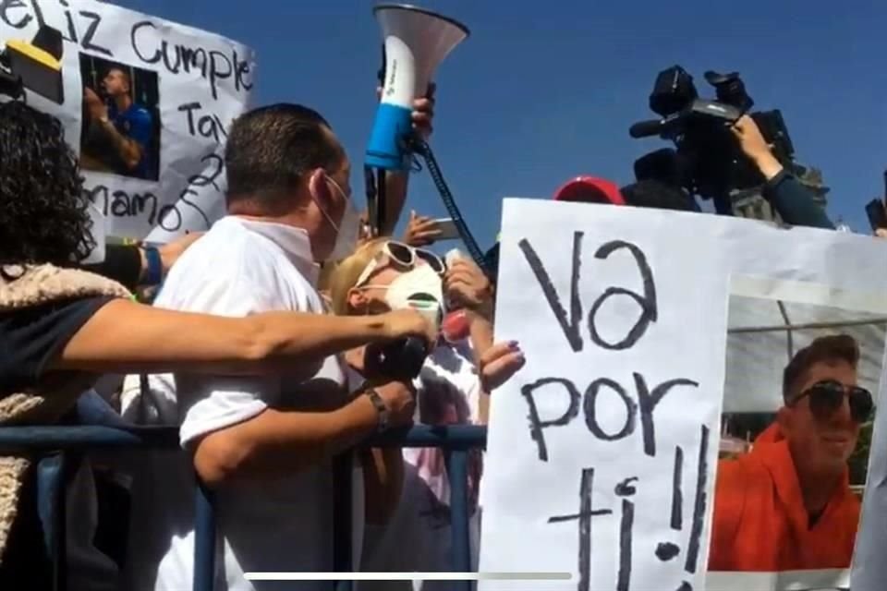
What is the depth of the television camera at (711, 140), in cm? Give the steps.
Edge pixels: (654, 80), (762, 180)
Actual size ≈ 28.3 cm
Apparent size = √((762 − 654)² + (180 − 80)²) = 147 px
Focal length ≈ 1380 px
Distance = focal length × actual size / apparent size = 1380 × 28.3 / 147 = 265.7 cm
